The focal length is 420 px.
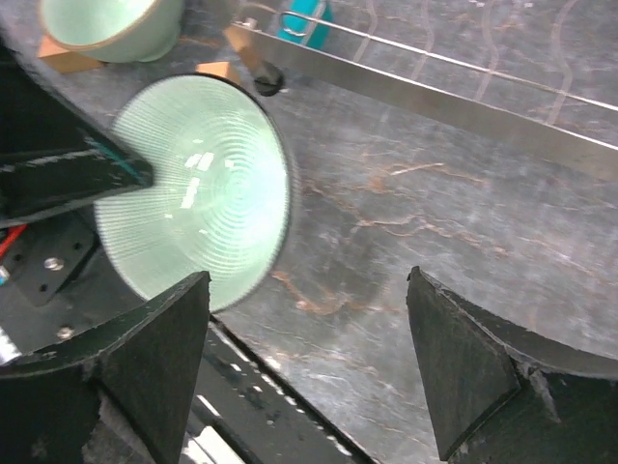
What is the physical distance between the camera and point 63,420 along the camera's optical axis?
0.06 meters

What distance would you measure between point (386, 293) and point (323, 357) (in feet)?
0.18

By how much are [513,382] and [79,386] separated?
0.07 m

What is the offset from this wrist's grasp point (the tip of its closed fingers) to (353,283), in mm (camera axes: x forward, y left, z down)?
(115, -29, 16)

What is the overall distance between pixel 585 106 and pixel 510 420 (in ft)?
0.83

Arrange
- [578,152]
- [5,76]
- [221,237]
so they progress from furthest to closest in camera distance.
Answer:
[221,237] > [578,152] > [5,76]

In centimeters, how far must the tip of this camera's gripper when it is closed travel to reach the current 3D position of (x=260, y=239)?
5.9

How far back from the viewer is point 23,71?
0.17 m

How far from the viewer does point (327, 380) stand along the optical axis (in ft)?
0.83

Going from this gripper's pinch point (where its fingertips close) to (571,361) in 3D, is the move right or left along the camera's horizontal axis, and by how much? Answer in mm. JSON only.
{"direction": "right", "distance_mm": 45}

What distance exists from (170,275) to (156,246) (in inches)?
0.77

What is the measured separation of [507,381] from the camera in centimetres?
7.3

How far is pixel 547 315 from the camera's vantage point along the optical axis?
0.23m

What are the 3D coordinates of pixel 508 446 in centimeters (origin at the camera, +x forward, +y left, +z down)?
(7.3, -3.6, 3.8)

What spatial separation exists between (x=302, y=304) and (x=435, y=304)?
16.2 cm

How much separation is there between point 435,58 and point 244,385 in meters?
0.26

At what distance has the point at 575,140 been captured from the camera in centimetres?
18.1

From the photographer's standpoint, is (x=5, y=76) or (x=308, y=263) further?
(x=308, y=263)

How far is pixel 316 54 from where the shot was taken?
22.8cm

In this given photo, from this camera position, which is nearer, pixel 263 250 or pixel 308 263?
pixel 263 250

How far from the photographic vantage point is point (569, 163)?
0.20m

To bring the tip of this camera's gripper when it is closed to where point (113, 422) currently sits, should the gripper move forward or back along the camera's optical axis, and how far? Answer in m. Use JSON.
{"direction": "back", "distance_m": 0.072}

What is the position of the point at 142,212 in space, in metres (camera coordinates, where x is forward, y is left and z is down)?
(0.226, 0.090, -0.011)

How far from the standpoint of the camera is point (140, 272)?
0.21 meters

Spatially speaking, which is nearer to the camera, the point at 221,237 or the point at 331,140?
the point at 221,237

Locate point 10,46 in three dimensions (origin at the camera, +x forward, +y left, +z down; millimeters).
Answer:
(159, 114, -70)

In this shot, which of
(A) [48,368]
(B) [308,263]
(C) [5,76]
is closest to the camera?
(A) [48,368]
